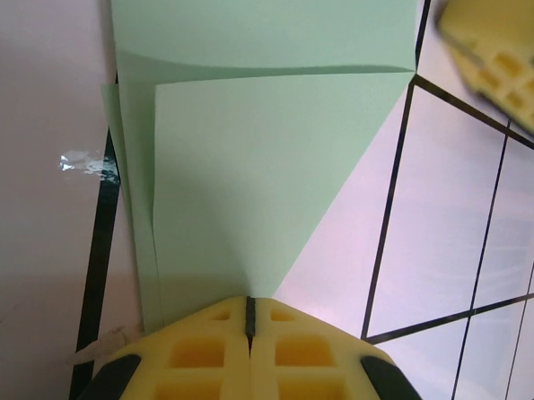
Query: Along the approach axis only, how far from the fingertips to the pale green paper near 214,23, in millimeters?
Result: I'd say 15 millimeters.
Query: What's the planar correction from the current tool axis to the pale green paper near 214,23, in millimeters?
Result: Move 8 millimeters to the left and 70 millimeters up.
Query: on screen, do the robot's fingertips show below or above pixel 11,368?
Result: The robot's fingertips appear above pixel 11,368 in the camera image.
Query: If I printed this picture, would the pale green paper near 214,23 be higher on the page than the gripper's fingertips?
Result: Yes.
